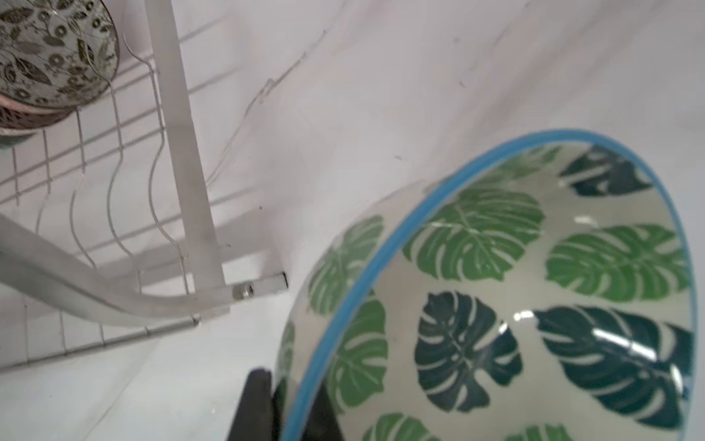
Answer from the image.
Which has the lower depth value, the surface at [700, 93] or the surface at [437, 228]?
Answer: The surface at [437, 228]
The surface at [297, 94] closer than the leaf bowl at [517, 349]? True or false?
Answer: False
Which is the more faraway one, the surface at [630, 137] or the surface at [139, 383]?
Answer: The surface at [139, 383]
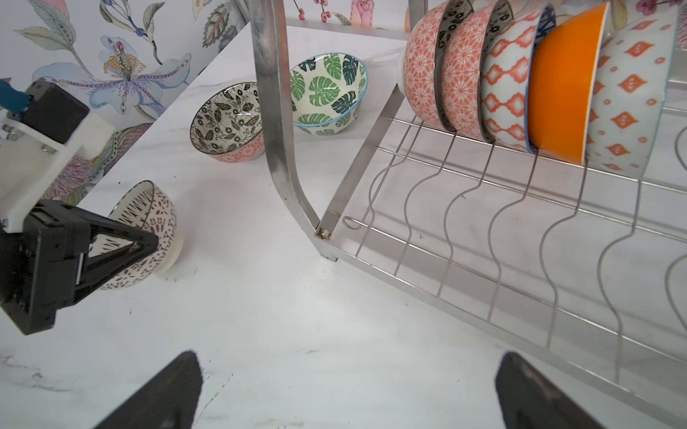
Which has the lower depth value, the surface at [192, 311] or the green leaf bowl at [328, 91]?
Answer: The surface at [192, 311]
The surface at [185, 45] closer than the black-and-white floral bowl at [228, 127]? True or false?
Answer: False
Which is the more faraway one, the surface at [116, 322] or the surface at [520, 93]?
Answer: The surface at [116, 322]
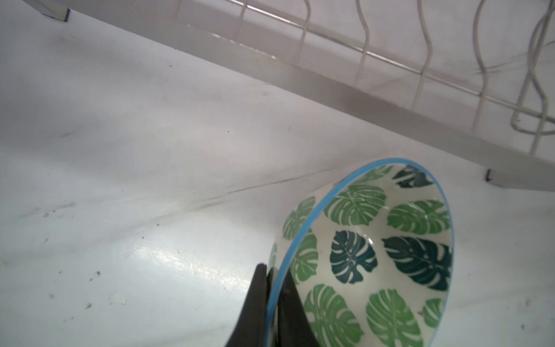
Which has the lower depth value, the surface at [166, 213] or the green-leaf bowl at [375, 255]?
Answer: The green-leaf bowl at [375, 255]
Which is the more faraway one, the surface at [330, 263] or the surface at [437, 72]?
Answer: The surface at [437, 72]
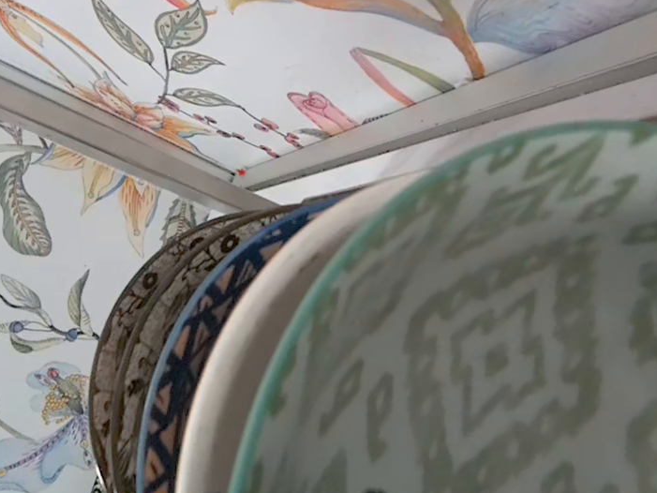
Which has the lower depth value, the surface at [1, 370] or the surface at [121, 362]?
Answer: The surface at [121, 362]
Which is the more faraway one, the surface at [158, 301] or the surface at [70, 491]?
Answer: The surface at [70, 491]
